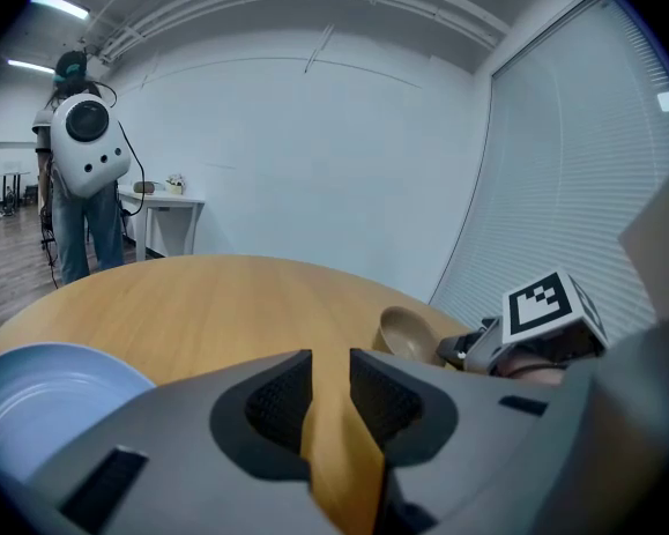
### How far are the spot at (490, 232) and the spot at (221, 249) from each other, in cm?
approx. 176.7 centimeters

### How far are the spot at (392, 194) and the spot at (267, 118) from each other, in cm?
approx. 108.2 centimeters

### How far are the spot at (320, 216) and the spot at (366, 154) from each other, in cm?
approx. 53.8 centimeters

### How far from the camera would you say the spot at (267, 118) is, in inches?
approx. 39.4 inches

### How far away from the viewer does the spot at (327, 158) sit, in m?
approx. 1.069 meters

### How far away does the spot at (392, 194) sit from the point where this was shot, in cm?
approx. 110.6 centimeters

